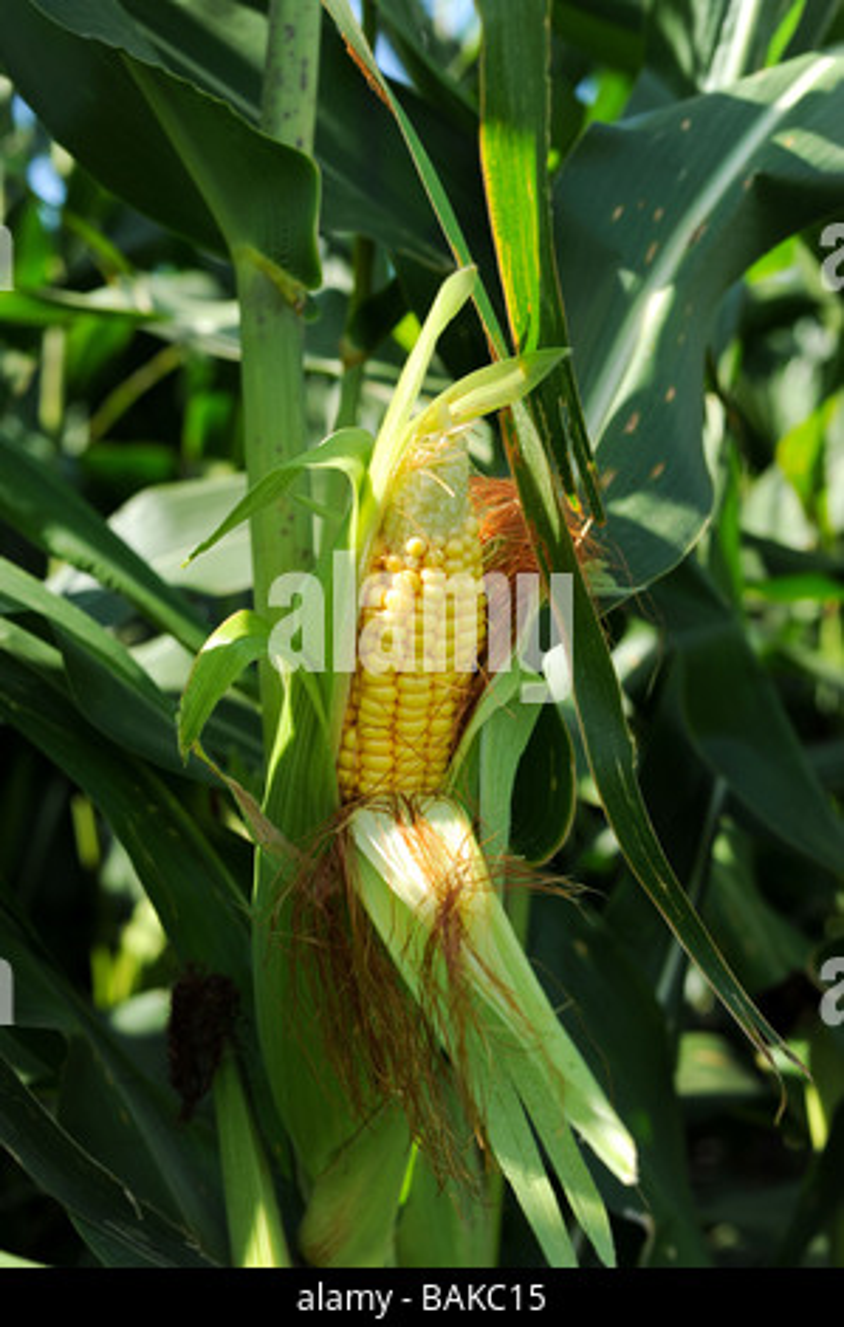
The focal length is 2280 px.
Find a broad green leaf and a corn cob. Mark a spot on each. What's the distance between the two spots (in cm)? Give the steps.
Broad green leaf: at (616, 741), depth ≈ 87.3 cm
Corn cob: at (416, 631), depth ≈ 85.0 cm
Offset across the image ≈ 8.7 cm
Depth offset = 87.3 − 85.0 = 2.3 cm
Distance = √(offset across the image² + depth offset²) = √(8.7² + 2.3²) = 9.0 cm
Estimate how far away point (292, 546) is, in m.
0.955
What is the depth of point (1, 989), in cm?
104.1
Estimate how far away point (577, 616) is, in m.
0.860
